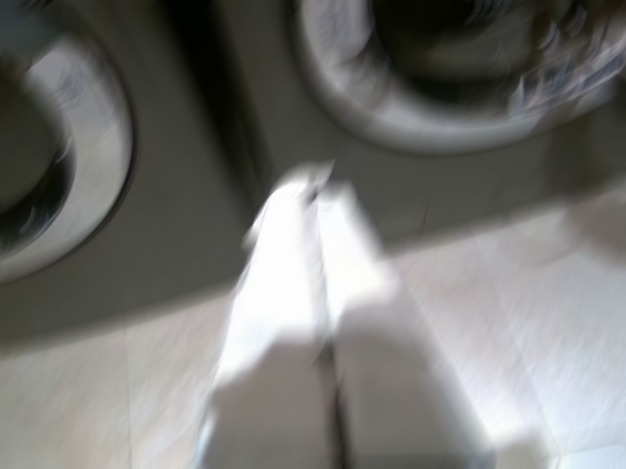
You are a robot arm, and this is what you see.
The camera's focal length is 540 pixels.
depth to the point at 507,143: 814mm
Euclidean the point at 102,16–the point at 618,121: 748mm
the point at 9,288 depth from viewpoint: 830mm
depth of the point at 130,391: 993mm
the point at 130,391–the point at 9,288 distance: 302mm
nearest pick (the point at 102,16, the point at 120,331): the point at 102,16
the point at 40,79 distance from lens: 506mm
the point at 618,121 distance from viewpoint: 854mm
